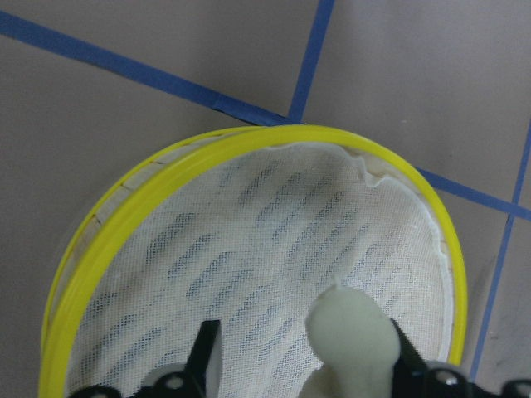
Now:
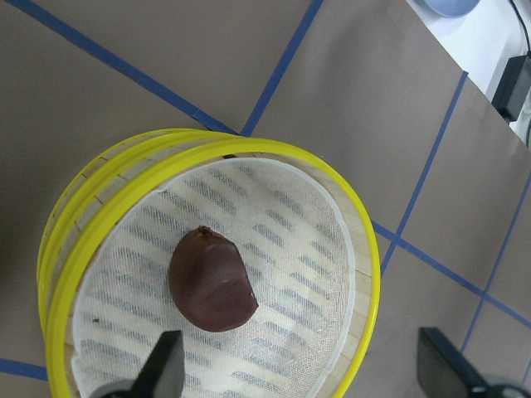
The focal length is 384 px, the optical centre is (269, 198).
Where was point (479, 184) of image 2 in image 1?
out of view
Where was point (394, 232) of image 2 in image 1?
[509, 201]
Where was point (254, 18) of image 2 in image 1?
out of view
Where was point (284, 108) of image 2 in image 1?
[342, 64]
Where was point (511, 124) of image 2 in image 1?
out of view
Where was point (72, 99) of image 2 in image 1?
[28, 125]
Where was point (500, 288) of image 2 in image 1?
out of view
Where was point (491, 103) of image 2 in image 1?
out of view
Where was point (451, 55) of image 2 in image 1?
out of view
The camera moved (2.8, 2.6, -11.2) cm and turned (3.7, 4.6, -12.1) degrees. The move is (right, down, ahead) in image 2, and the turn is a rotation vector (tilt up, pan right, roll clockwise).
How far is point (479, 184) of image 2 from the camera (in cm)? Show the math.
Match in image 1: out of view, so can't triangulate
Estimated depth ≈ 54.7 cm
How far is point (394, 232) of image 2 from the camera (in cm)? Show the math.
Match in image 1: (509, 201)
Lens distortion: small
With the camera's turn undone = (509, 201) rotated by (-3.7, -4.6, 12.1) degrees = (462, 270)
Shift in x = 462 - 394 = 68 px
Pixels from centre = 462 - 269 = 193 px
Depth = (focal length · move right - pixels from centre · move ahead) / shift = (384 · 2.8 - 193 · (-11.2)) / 68 = (1075.2 - (-2161.6)) / 68 = 3236.8 / 68 = 47.6 cm
